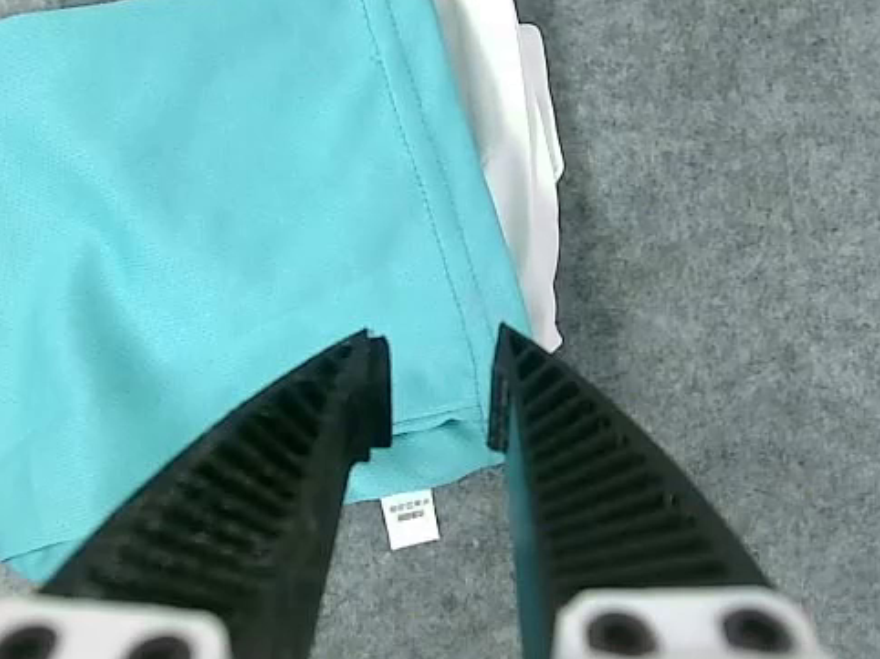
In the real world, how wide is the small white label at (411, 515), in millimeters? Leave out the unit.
13
